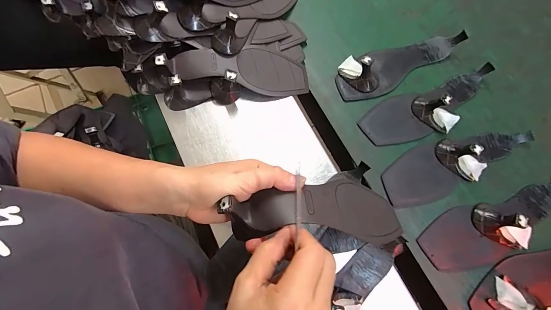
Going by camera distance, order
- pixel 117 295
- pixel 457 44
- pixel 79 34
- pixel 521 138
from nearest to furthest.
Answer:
pixel 117 295 < pixel 521 138 < pixel 457 44 < pixel 79 34

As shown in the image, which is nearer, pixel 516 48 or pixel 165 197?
pixel 165 197

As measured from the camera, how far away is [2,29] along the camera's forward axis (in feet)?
2.171

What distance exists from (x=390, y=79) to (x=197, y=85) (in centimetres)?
32.4

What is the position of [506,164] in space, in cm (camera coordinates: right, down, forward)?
(35.9, 1.5, 42.7)

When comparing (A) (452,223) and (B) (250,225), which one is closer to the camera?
(B) (250,225)

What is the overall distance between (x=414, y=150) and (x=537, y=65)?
1.013 feet

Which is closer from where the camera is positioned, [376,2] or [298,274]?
[298,274]

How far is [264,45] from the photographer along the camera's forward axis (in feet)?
1.497

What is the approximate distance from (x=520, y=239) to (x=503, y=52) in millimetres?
338

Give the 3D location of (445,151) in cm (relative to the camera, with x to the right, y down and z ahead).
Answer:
(26.0, -0.5, 42.3)

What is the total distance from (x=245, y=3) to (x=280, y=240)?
1.313 feet

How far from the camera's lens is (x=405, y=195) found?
1.347 feet

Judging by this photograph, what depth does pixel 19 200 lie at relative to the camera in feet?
0.653

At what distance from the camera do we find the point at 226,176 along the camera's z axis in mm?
251

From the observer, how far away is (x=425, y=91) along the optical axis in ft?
1.539

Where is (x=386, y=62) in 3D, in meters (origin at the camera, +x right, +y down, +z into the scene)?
(0.195, -0.162, 0.484)

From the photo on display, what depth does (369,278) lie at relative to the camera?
352 mm

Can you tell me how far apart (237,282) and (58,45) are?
84.4cm

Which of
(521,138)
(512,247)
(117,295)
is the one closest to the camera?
(117,295)

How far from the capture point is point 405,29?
0.515 m

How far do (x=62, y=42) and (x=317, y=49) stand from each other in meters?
0.690

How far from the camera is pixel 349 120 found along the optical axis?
17.79 inches
